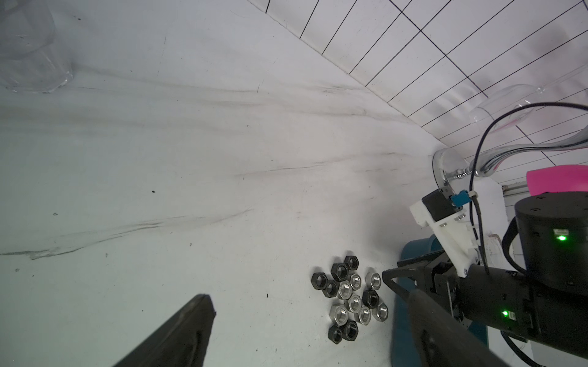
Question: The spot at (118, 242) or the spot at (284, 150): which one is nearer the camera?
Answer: the spot at (118, 242)

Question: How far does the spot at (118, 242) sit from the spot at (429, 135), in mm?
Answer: around 668mm

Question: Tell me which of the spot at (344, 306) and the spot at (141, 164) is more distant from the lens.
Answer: the spot at (344, 306)

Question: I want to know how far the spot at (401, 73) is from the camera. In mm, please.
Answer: around 457mm

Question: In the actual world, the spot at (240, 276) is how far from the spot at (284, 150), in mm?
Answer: around 183mm

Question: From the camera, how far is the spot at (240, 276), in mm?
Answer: around 254mm

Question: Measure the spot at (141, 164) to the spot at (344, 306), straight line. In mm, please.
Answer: around 324mm

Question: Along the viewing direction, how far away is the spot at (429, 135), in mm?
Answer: around 565mm

